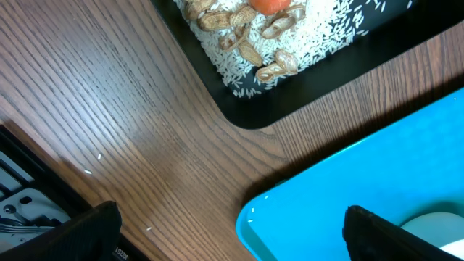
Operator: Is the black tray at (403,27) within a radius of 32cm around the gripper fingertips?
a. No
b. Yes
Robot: b
